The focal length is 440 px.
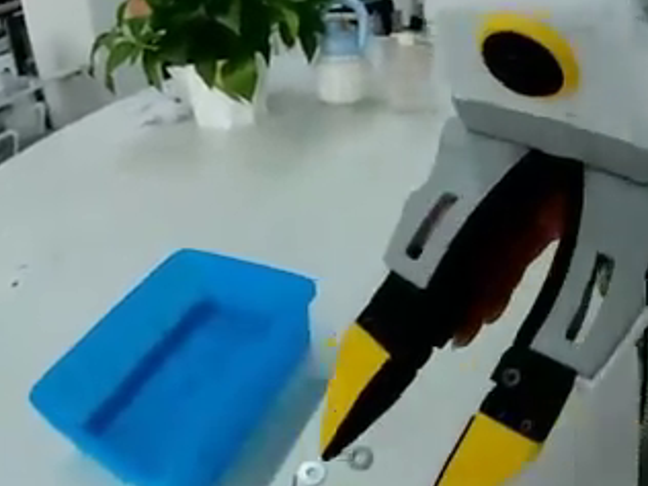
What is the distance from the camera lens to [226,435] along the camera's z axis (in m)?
0.219

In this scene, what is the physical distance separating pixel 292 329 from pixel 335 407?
0.132 meters

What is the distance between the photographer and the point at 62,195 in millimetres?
581

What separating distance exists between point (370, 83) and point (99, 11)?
2426 mm

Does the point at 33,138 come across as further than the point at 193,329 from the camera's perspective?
Yes

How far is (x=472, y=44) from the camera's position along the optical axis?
0.313 feet

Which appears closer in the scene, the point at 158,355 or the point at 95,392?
the point at 95,392

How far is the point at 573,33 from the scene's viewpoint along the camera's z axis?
7.4 cm

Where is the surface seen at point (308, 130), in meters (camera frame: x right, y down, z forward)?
(-0.023, -0.182, 0.683)

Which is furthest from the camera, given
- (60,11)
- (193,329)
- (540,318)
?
(60,11)

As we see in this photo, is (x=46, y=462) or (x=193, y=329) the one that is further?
(x=193, y=329)

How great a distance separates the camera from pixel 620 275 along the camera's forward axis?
3.95 inches

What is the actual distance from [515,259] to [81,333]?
34.2cm

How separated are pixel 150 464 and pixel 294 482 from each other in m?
0.095

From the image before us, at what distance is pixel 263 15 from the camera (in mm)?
584

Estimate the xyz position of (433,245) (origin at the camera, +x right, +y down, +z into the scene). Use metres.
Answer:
(0.037, 0.000, 0.142)

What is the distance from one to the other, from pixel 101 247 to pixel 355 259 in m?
0.285

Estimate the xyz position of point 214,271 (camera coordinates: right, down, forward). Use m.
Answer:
(-0.085, 0.022, 0.327)

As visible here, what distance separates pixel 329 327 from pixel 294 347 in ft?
0.156

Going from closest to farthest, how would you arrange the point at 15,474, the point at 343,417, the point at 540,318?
the point at 540,318 → the point at 343,417 → the point at 15,474

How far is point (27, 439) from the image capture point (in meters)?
0.238

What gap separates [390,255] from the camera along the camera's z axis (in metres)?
0.152

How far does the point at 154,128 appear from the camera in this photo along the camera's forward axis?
2.597 feet
